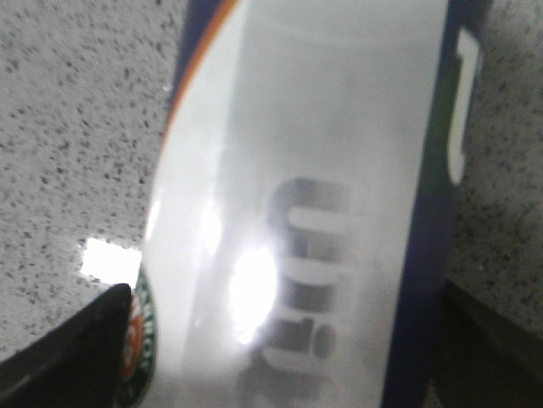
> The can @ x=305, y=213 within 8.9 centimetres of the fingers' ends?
yes
